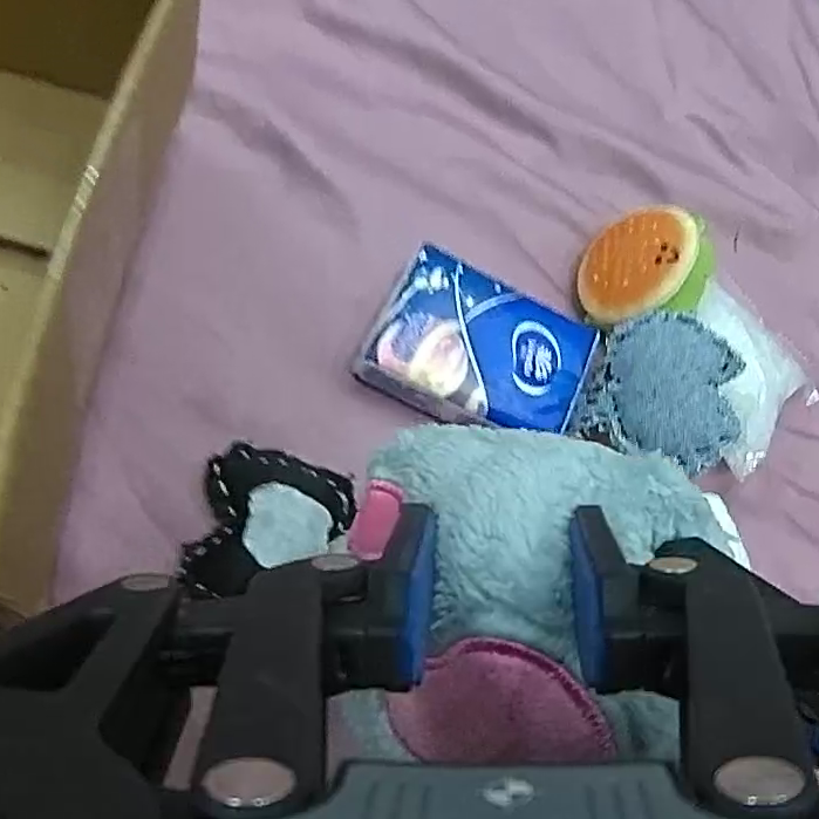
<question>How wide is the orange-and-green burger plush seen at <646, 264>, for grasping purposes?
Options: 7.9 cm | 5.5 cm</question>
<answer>5.5 cm</answer>
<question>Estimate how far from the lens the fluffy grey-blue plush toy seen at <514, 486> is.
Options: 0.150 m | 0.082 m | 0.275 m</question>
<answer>0.150 m</answer>
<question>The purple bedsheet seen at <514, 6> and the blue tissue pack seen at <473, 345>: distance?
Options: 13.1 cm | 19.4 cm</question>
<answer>19.4 cm</answer>
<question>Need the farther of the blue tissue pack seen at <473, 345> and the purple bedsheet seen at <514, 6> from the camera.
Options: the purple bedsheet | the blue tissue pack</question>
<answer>the purple bedsheet</answer>
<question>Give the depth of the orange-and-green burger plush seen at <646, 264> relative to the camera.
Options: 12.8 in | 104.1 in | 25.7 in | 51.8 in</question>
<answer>12.8 in</answer>
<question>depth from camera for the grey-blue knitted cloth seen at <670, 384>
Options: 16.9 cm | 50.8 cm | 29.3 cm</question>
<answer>29.3 cm</answer>
